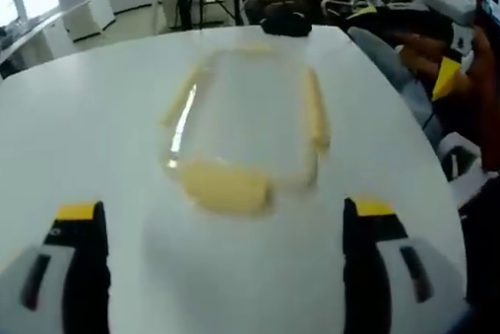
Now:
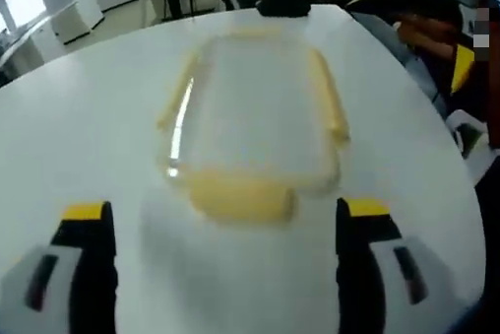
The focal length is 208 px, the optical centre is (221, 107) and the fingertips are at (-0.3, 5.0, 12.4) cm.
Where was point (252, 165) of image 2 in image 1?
[241, 162]
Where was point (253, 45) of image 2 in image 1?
[253, 60]
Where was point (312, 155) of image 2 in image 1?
[294, 157]
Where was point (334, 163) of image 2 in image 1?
[313, 165]
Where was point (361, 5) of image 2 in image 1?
[359, 21]
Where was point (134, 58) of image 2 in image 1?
[143, 63]
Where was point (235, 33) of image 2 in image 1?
[238, 48]
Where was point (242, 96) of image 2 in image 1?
[239, 104]
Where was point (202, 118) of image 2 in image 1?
[201, 120]
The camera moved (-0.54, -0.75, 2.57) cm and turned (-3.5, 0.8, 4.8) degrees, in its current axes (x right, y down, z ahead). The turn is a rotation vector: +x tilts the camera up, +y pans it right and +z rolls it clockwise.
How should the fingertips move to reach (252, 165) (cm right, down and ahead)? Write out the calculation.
In image 1: (241, 162)
Lens distortion: small
Corrected for the turn = (241, 162) rotated by (3.5, -0.8, -4.8) degrees = (242, 147)
Disparity in y = 147 - 165 = -18 px
Pixels from centre = 147 - 107 = 40 px
Depth = (focal length * move down - pixels from centre * move ahead) / disparity = (208 * (-0.75) - 40 * 2.57) / (-18) = (-156 - 102.8) / (-18) = -258.8 / (-18) = 14.4 cm
Right of the camera: about 2.2 cm
Down from the camera: about 4.2 cm
From the fingertips = (right, down, depth) - fingertips = (2.2, 4.2, 14.4) - (-0.3, 5.0, 12.4) = (2.5, -0.8, 2.0) cm
Between the fingers? no
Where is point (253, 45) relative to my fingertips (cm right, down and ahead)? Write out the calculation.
In image 1: (253, 60)
Lens distortion: small
Corrected for the turn = (253, 60) rotated by (3.5, -0.8, -4.8) degrees = (246, 44)
Disparity in x = 246 - 253 = -7 px, too small to triangulate
Estimated depth: about 25.9 cm
Right of the camera: about 4.1 cm
Down from the camera: about -7.9 cm
From the fingertips = (right, down, depth) - fingertips = (4.1, -7.9, 25.9) - (-0.3, 5.0, 12.4) = (4.4, -12.9, 13.5) cm
Between the fingers? no
